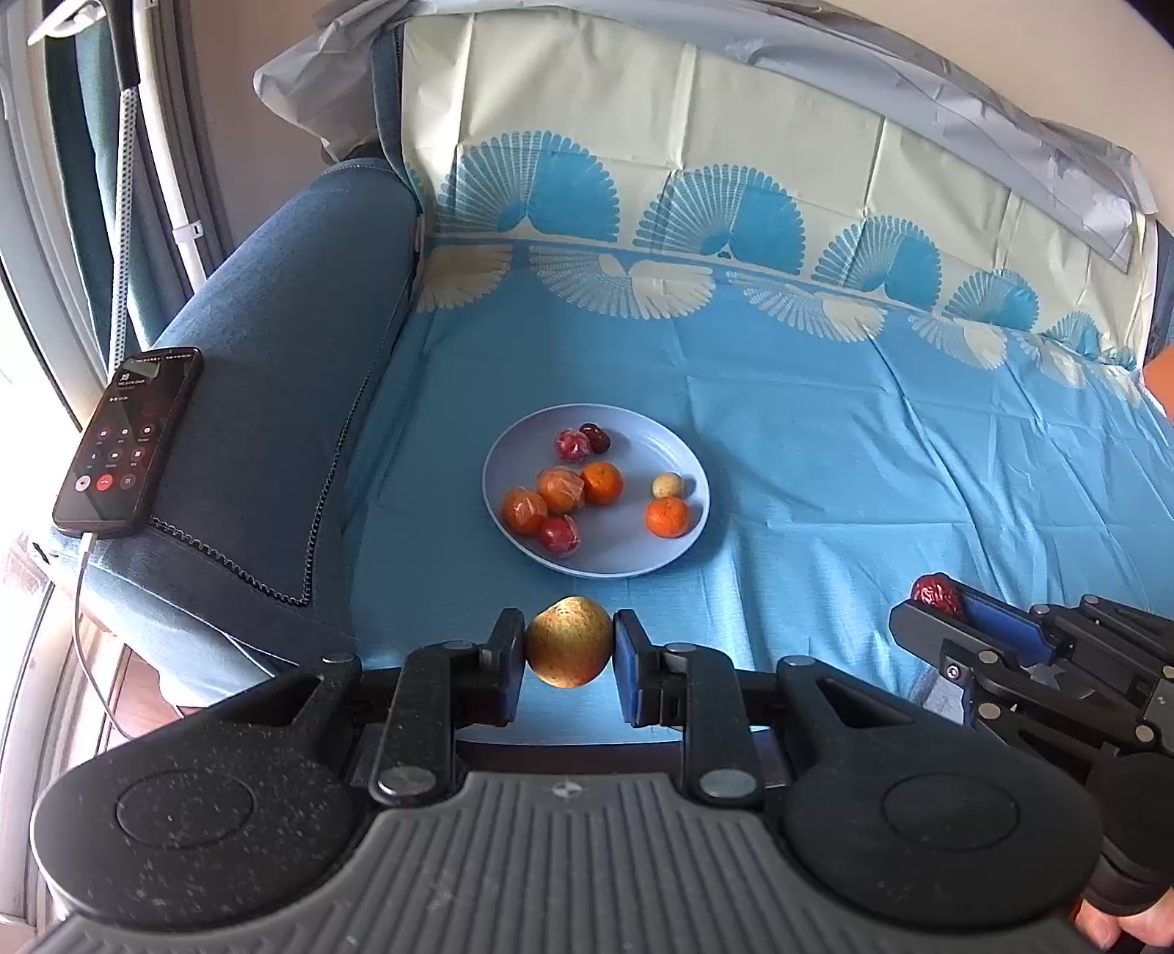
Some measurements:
**Of the yellow-brown fruit and the plate, which has the smaller depth? Format: JSON**
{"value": "yellow-brown fruit"}

**Does the plate surpass 9.7 centimeters in width? Format: JSON**
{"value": true}

